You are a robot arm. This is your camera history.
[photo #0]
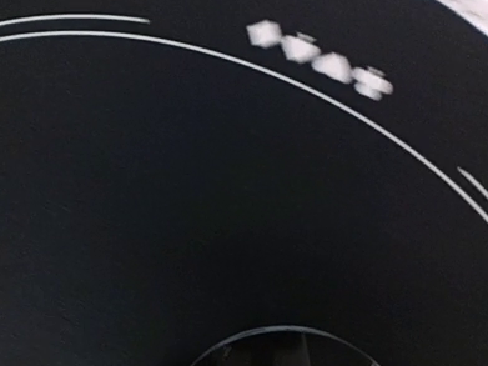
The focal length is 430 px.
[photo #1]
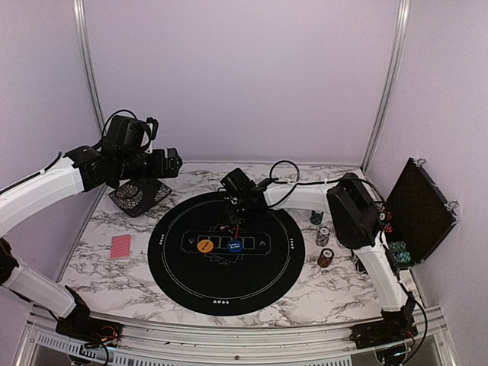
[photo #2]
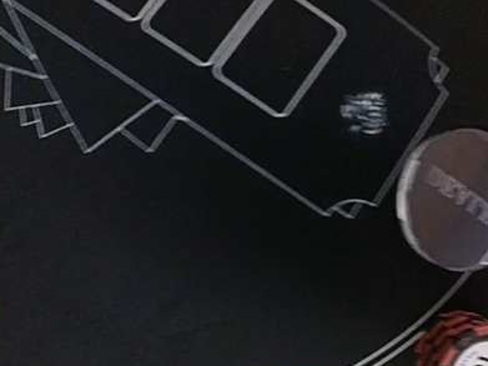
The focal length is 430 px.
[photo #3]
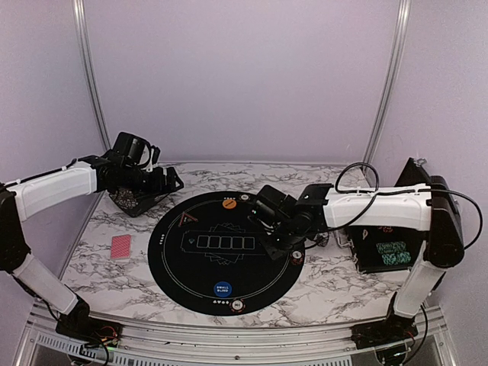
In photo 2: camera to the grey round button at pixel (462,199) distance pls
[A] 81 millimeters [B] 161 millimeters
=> [B] 161 millimeters
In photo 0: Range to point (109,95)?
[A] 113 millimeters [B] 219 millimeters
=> [A] 113 millimeters
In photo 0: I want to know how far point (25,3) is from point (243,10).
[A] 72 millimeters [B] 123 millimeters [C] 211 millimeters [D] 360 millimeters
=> [A] 72 millimeters
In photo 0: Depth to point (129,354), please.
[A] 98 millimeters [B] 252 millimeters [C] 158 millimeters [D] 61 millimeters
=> [A] 98 millimeters
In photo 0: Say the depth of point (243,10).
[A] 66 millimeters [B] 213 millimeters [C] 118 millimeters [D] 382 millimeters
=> [C] 118 millimeters
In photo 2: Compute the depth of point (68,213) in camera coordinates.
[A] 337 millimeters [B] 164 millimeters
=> [B] 164 millimeters
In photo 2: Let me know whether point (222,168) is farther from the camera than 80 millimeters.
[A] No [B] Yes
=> [B] Yes
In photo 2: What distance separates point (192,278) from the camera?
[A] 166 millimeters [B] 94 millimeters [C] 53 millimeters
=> [A] 166 millimeters
